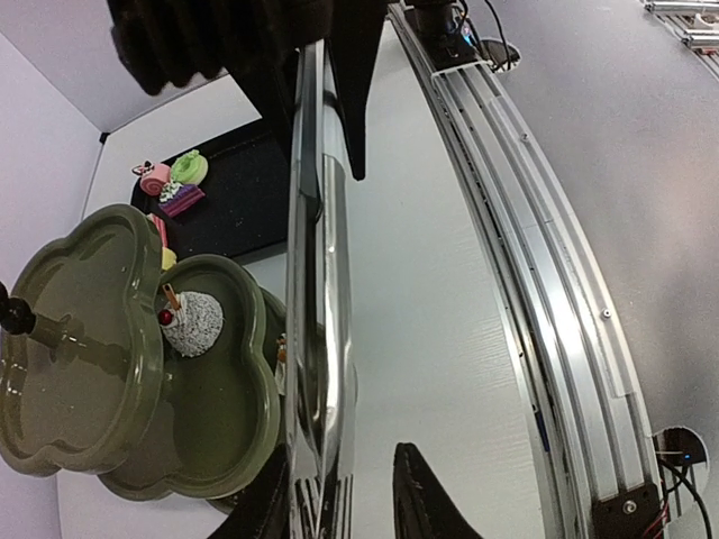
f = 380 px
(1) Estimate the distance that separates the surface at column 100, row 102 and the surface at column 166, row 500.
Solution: Best guess: 33.3in.
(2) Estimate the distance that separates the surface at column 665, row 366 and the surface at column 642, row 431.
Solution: Best guess: 2.9in.
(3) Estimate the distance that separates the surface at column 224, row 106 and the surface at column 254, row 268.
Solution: Best guess: 14.6in.
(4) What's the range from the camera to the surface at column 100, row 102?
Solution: I'd say 28.6in.
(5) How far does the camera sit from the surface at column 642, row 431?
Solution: It's about 10.8in away.
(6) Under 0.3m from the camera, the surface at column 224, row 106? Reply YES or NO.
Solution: NO
